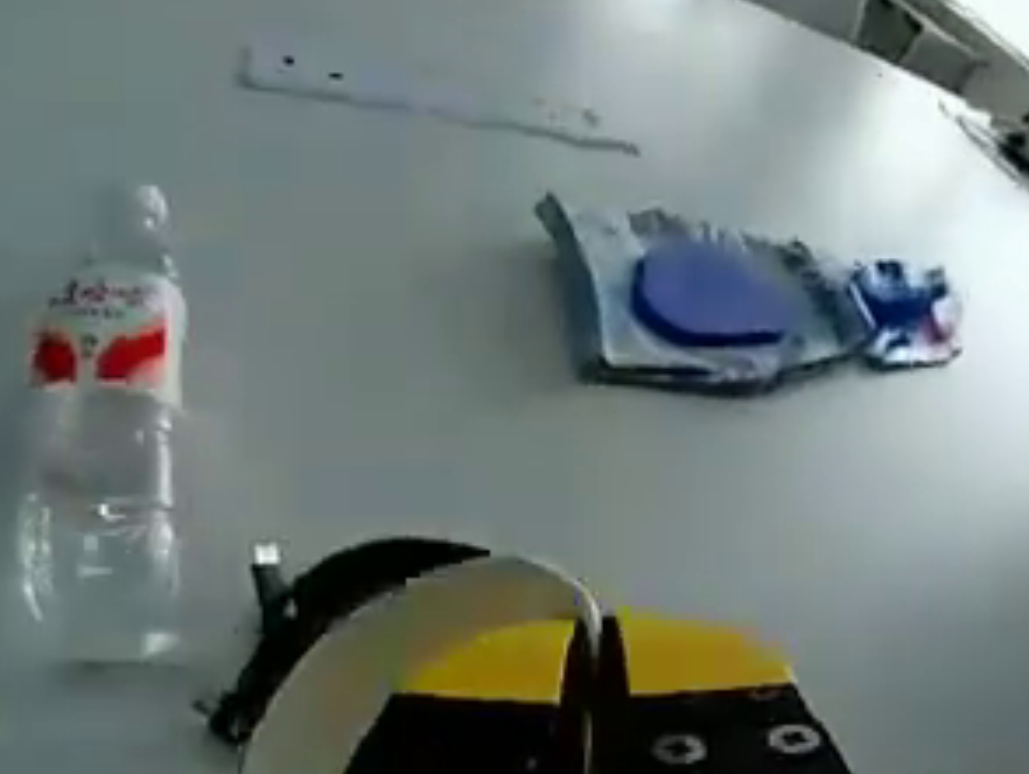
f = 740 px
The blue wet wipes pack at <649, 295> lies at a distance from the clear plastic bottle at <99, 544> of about 0.297m.
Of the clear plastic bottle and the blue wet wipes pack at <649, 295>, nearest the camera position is the clear plastic bottle.
